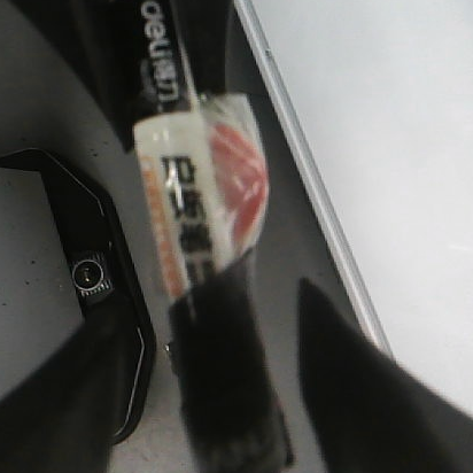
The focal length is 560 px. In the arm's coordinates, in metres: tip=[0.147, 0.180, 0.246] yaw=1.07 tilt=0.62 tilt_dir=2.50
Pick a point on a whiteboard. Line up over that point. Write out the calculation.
Whiteboard: at (415, 49)
Going straight down, the gripper lands at: (217, 346)
Offset right in the picture ≈ 0.149 m
Offset up in the picture ≈ 0.176 m
Picture right, in the arm's axes = (cos(yaw), sin(yaw)) = (cos(1.07), sin(1.07)) = (0.480, 0.877)
Picture up, in the arm's axes = (-sin(yaw), cos(yaw)) = (-0.877, 0.480)
Move = offset right × picture right + offset up × picture up = 0.149 × (0.480, 0.877) + 0.176 × (-0.877, 0.480) = (-0.083, 0.215) m
Goal = tip + move = (0.147, 0.180) + (-0.083, 0.215) = (0.064, 0.395) m
Length of the move = √((-0.083)² + 0.215²) = 0.230 m
Already lined up (within 0.02 m)? 0.230 ≥ 0.02, so no
